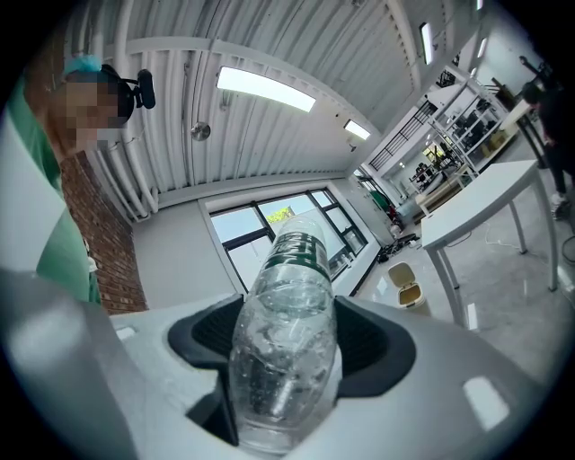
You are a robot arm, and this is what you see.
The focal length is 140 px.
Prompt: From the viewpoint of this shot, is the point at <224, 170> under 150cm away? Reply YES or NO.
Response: NO

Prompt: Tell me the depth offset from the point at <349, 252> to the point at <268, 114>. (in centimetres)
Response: About -165cm

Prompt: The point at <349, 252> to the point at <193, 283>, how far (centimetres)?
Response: About 320cm

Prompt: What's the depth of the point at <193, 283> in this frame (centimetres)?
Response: About 136cm

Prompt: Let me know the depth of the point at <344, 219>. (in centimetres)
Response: About 385cm

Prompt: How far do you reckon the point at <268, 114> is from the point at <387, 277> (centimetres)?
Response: About 314cm

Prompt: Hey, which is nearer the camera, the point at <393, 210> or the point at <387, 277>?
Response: The point at <387, 277>

